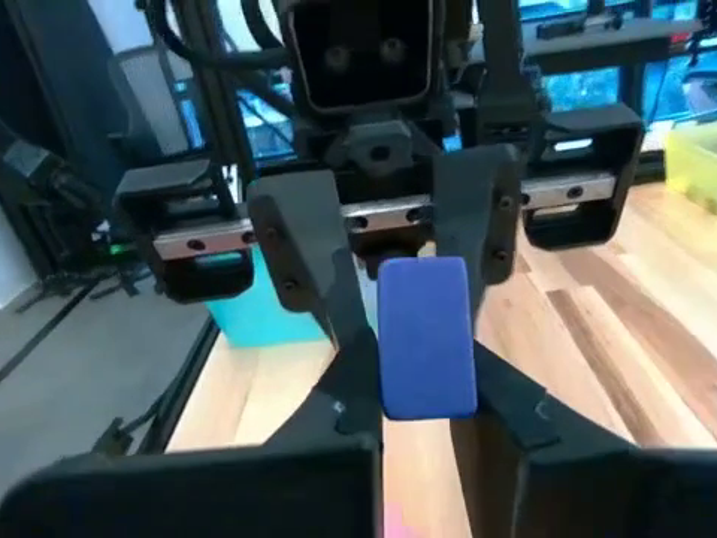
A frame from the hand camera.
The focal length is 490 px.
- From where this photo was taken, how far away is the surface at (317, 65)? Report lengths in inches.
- The surface at (317, 65) sits about 6 inches away.
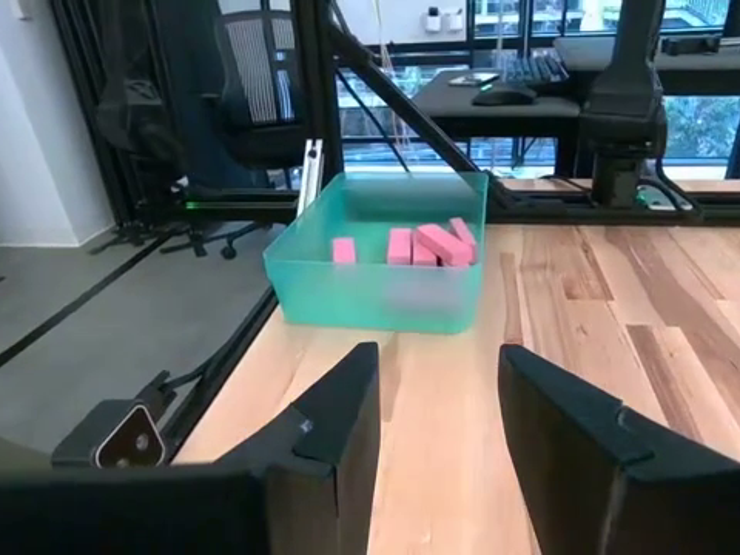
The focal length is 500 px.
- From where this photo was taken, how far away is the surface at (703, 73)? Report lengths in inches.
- The surface at (703, 73) sits about 33 inches away.
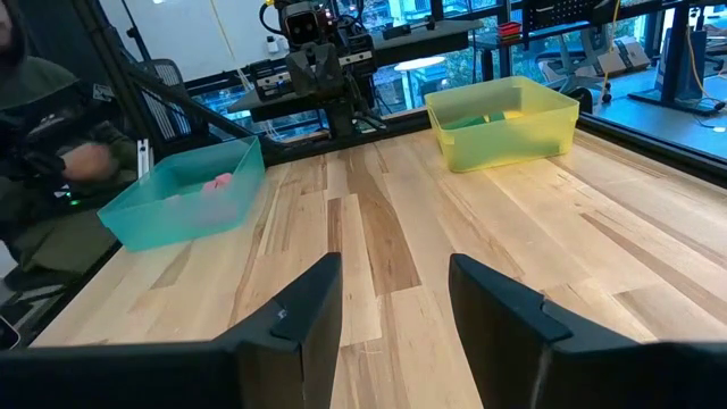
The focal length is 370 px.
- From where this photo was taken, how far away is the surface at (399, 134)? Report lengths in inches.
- The surface at (399, 134) sits about 29 inches away.
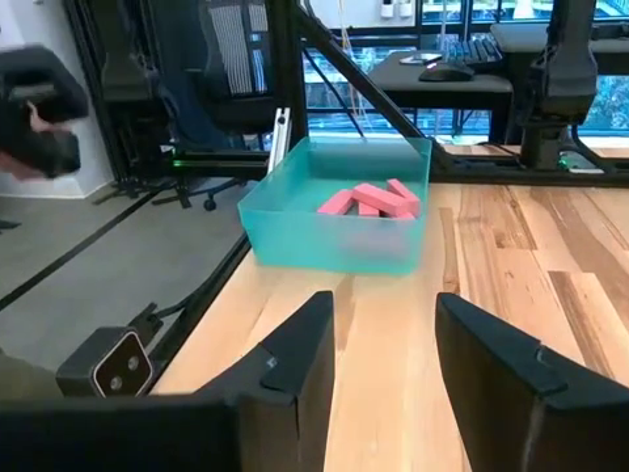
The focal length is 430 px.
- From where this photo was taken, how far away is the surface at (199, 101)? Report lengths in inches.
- The surface at (199, 101) sits about 100 inches away.
